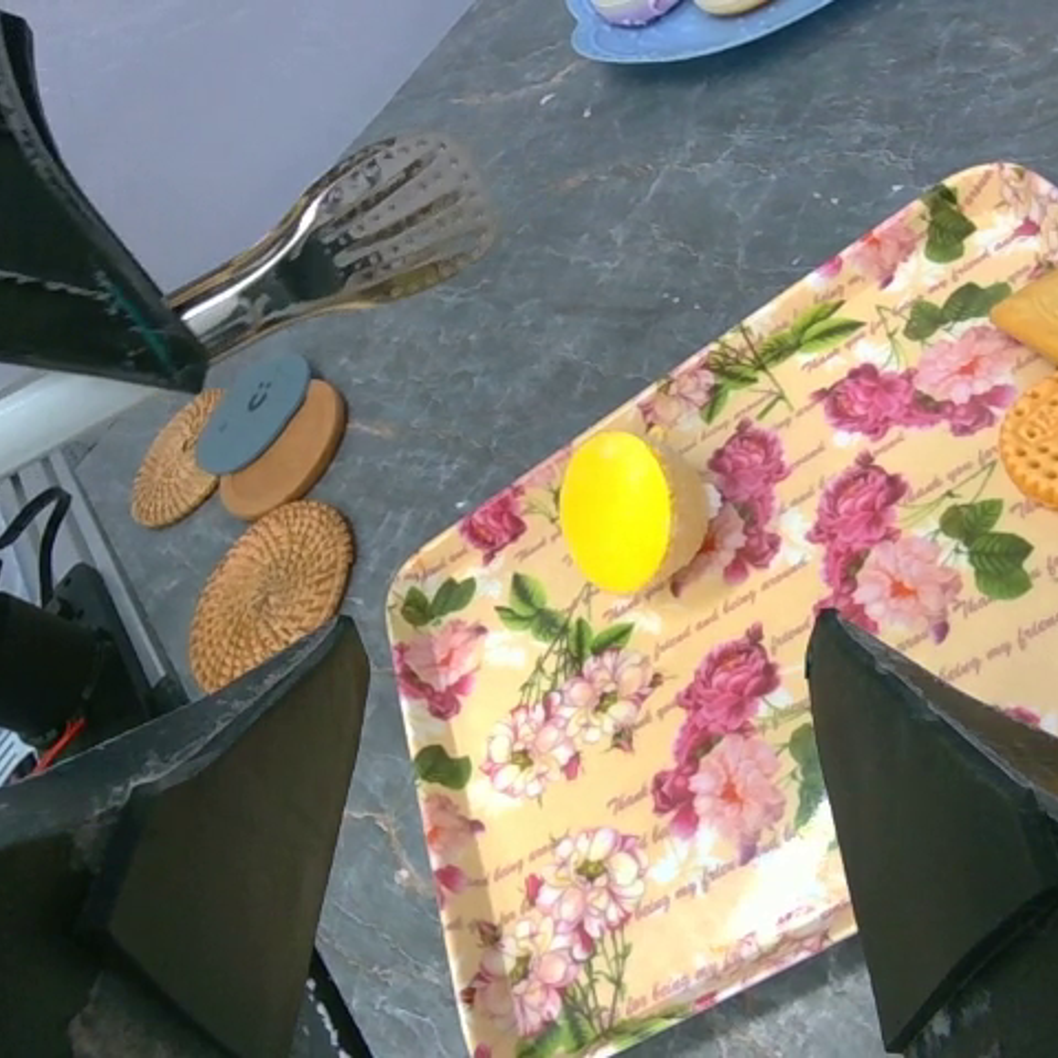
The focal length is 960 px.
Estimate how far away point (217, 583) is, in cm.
49.7
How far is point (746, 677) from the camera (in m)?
0.306
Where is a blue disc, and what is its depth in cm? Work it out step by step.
Pixel: (258, 406)
Opposite edges: (210, 471), (294, 356)
Apparent size = √((294 - 210)² + (471 - 356)²) = 142 px
Real size ≈ 8.4 cm
Depth = focal length · real size / apparent size = 960 · 8.4 / 142 = 56.8 cm
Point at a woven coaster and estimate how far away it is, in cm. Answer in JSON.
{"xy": [272, 596], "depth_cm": 46.4}
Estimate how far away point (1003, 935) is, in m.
0.078
